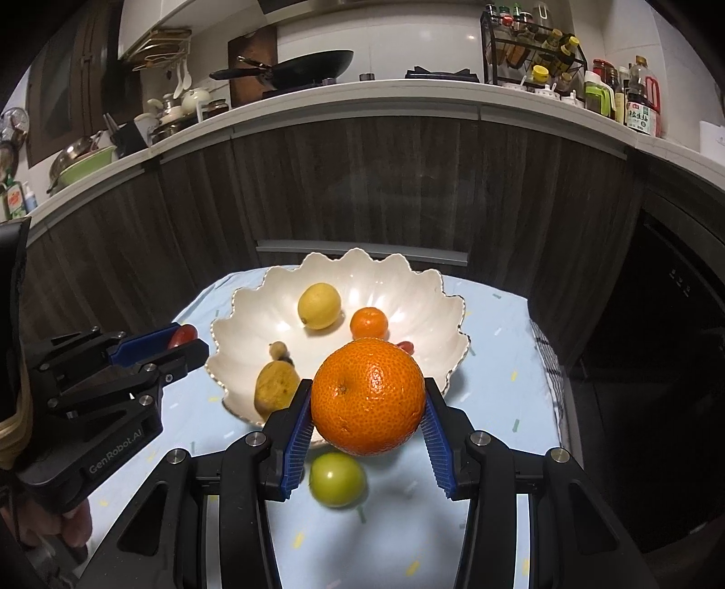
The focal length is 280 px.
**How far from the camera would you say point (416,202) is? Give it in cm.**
It's about 56.9 centimetres away.

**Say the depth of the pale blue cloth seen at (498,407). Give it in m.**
The pale blue cloth seen at (498,407) sits about 0.255 metres away.

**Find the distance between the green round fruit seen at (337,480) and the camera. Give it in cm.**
18.3 centimetres from the camera.

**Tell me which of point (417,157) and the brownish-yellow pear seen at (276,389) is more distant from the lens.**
My answer is point (417,157).

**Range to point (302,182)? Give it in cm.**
60.3 centimetres or so.

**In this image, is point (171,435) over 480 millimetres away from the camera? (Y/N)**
N

